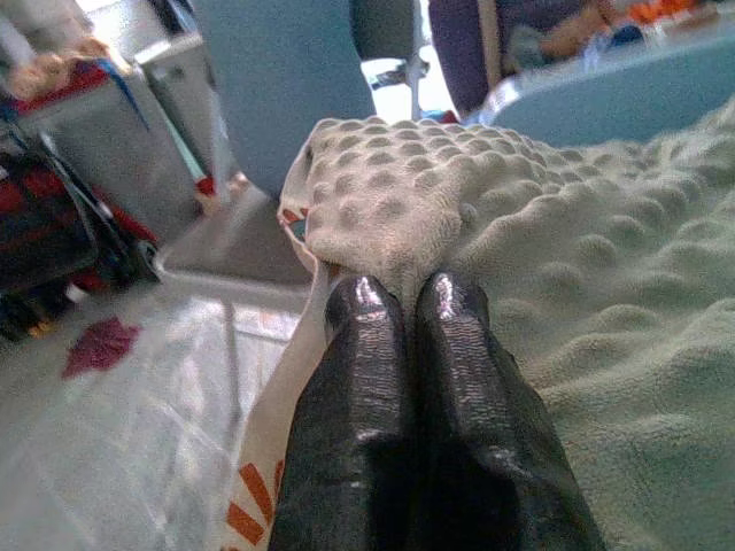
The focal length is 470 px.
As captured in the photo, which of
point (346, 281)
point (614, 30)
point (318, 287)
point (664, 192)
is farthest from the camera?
point (614, 30)

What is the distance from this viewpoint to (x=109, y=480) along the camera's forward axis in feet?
3.221

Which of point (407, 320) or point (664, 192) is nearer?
point (407, 320)

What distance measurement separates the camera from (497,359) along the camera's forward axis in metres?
0.067

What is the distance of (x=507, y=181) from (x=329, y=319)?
0.086 m

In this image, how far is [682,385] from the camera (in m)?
0.081

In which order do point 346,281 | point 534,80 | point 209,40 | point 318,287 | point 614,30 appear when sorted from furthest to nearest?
point 614,30 > point 209,40 > point 534,80 > point 318,287 > point 346,281

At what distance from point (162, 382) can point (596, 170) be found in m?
1.188

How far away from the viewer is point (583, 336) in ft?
0.333

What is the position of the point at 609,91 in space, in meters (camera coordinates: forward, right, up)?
(0.341, 0.174, 0.137)

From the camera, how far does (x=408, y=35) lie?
0.663 meters

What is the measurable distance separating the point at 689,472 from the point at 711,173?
13.0cm

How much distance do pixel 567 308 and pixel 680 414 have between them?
3.7 cm

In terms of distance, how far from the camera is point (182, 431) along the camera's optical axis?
1.027 m

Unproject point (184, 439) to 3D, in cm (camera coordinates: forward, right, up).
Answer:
(100.9, -40.4, -35.0)

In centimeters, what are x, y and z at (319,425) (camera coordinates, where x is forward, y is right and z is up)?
(6.0, -0.7, -1.9)

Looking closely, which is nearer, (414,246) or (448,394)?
(448,394)

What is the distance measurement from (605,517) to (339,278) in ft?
0.227

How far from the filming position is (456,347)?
69 millimetres

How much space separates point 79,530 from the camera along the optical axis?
2.998 ft

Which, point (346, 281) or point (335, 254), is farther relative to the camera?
point (335, 254)

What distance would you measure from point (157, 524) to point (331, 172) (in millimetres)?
956

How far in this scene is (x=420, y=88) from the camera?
69.6 cm
